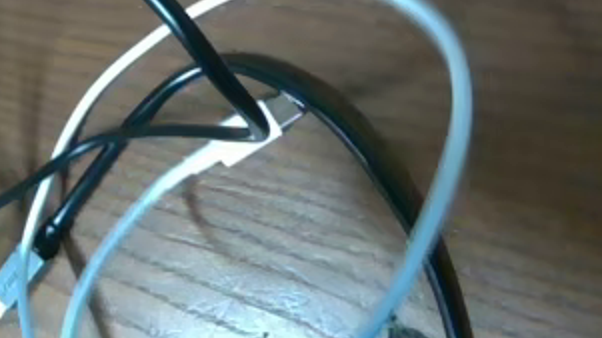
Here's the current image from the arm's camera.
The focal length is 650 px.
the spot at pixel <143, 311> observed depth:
0.175 m
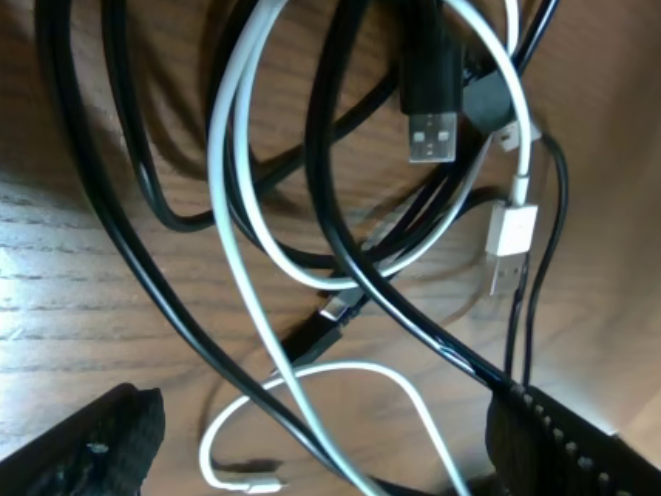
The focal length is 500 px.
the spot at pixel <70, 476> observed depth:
0.069 m
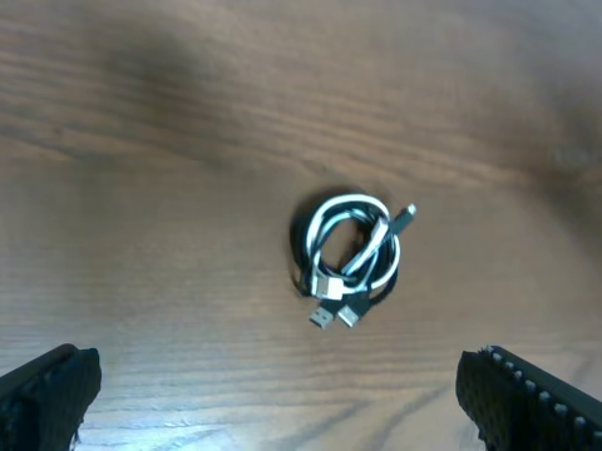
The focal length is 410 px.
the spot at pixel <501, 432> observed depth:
0.087 m
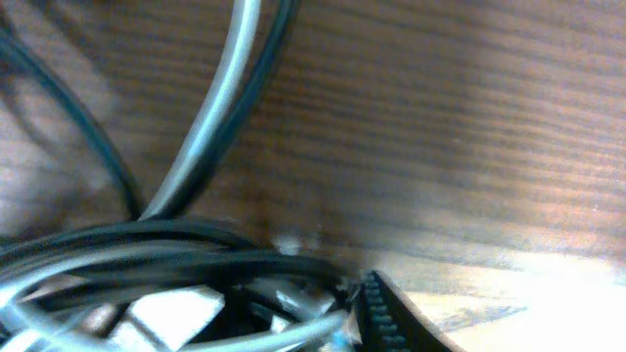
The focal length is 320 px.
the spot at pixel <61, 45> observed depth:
0.071 m
